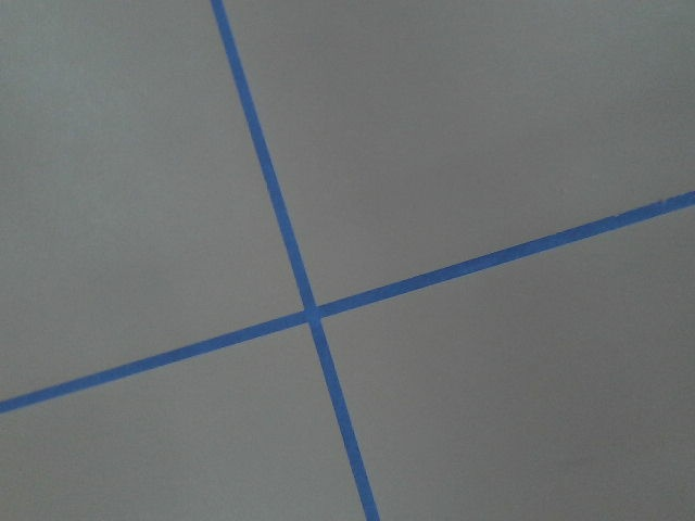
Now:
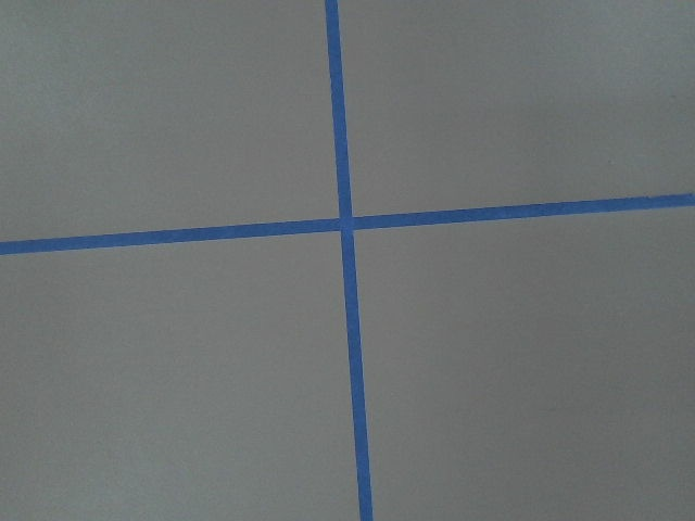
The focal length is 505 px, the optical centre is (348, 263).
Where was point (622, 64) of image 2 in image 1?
[550, 90]
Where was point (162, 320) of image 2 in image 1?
[161, 446]
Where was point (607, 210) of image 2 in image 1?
[573, 239]
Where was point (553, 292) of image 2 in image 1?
[537, 337]
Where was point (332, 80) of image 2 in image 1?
[270, 180]
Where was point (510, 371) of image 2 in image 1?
[513, 430]
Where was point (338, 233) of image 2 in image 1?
[306, 326]
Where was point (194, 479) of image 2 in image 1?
out of view
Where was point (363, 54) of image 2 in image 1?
[293, 149]
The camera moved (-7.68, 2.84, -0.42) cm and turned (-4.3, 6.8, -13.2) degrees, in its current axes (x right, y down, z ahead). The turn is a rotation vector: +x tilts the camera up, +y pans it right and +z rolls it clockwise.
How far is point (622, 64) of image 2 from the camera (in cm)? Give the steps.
Match in image 1: (550, 90)
Lens distortion: small
With the camera's turn undone = (550, 90) rotated by (4.3, -6.8, 13.2) degrees = (525, 99)
Shift in x = 525 - 622 = -97 px
Pixels from centre = 525 - 348 = 177 px
Depth = (focal length * move right - pixels from centre * move ahead) / shift = (505 * (-7.68) - 177 * (-0.42)) / (-97) = (-3878.4 - (-74.34)) / (-97) = -3804.06 / (-97) = 39.2 cm
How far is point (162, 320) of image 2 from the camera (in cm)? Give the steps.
Match in image 1: (161, 446)
Lens distortion: small
With the camera's turn undone = (161, 446) rotated by (4.3, -6.8, 13.2) degrees = (60, 358)
Shift in x = 60 - 162 = -102 px
Pixels from centre = 60 - 348 = -288 px
Depth = (focal length * move right - pixels from centre * move ahead) / shift = (505 * (-7.68) - (-288) * (-0.42)) / (-102) = (-3878.4 - 120.96) / (-102) = -3999.36 / (-102) = 39.2 cm
